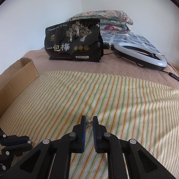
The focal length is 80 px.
Q1. What depth does the camera see the towel @ column 114, row 96 at in cm?
A1. 15.9 centimeters

Q2. Is the camera closer to pixel column 23, row 129 than to the black snack bag @ column 73, row 41?
A2. yes

Q3. Would you say pixel column 57, row 140 sits under 10 centimeters away from the camera?
A3. yes

